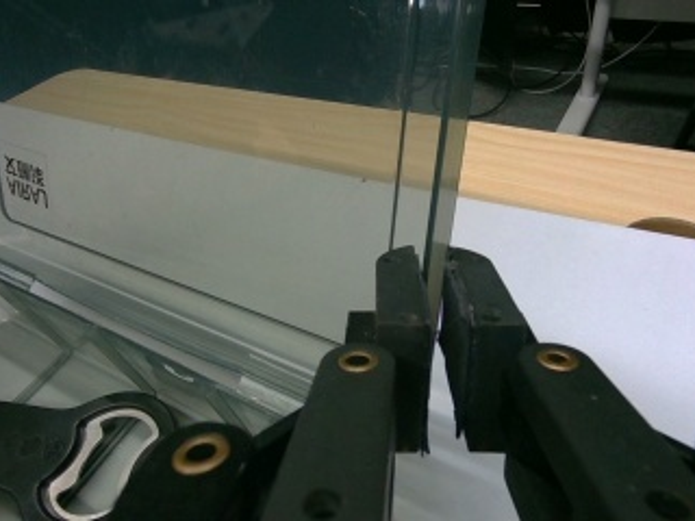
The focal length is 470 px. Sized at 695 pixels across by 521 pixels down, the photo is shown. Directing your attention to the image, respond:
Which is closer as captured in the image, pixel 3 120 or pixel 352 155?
pixel 352 155

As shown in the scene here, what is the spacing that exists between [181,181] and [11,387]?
114mm

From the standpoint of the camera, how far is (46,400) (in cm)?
18.4

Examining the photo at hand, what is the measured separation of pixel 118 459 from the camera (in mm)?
161

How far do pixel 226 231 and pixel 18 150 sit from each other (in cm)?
9.7

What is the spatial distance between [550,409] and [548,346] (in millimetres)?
15

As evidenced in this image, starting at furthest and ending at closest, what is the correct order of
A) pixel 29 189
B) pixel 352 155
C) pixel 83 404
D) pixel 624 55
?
pixel 624 55 → pixel 29 189 → pixel 83 404 → pixel 352 155

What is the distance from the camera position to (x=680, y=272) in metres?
0.166

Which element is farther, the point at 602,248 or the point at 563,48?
the point at 563,48

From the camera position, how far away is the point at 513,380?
0.227 feet

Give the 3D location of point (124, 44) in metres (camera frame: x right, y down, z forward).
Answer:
(-0.066, -0.064, 0.145)

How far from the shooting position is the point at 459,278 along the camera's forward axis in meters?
0.092

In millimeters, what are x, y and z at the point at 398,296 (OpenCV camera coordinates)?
(9, 6, 84)

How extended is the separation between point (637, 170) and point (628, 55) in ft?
5.329

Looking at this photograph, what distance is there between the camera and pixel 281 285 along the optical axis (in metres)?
0.143

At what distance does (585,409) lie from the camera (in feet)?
0.189

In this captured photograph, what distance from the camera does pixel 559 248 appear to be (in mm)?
186

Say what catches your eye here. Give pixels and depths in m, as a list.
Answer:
- lid [222, 163]: 0.138 m
